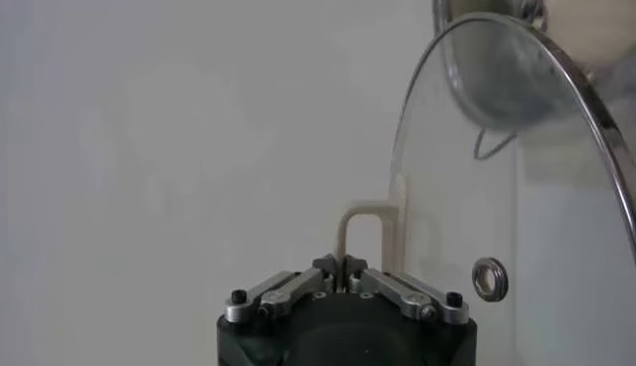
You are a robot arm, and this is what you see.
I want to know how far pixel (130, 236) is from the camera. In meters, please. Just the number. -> 0.565
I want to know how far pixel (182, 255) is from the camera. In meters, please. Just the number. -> 0.564
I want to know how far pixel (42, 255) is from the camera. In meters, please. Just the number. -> 0.565
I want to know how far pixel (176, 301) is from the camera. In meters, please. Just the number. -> 0.567
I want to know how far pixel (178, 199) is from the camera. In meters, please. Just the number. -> 0.562
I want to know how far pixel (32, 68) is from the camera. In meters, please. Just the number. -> 0.552
